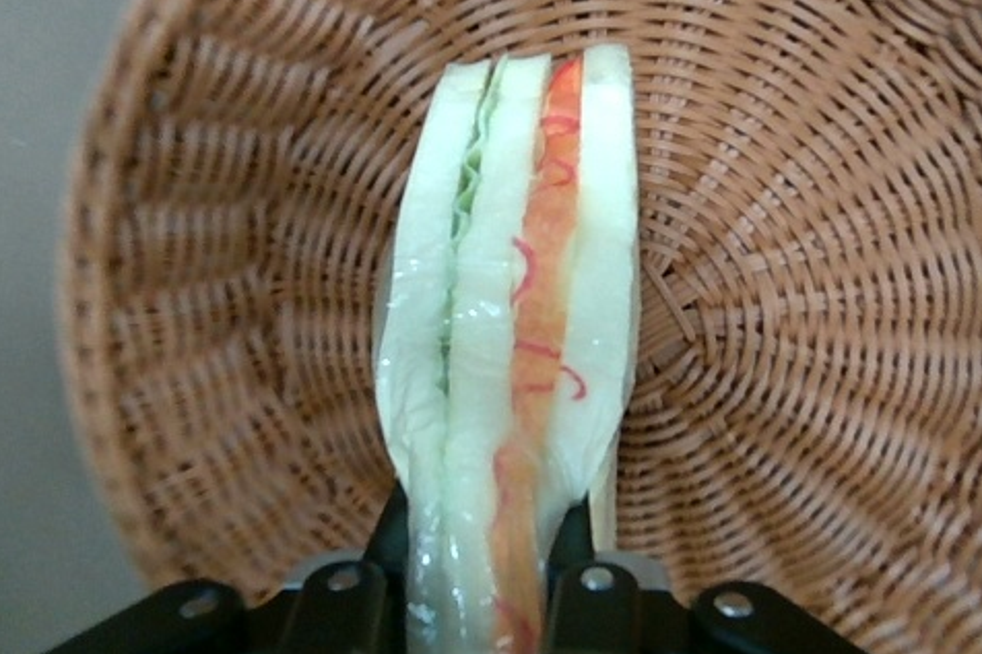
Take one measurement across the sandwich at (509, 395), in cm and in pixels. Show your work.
Physical size ≈ 4.8 cm
Edge pixels: (376, 395), (630, 395)
Size in pixels = 630 - 376 = 254 px
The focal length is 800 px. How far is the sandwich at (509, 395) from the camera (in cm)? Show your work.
Distance from the camera = focal length · physical size / size in pixels = 800 · 4.8 / 254 = 15.1 cm
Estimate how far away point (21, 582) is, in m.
0.28
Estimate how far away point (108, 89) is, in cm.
19.6
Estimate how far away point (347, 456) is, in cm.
25.0
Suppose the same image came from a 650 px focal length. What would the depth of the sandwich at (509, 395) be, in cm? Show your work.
Distance from the camera = focal length · physical size / size in pixels = 650 · 4.8 / 254 = 12.3 cm
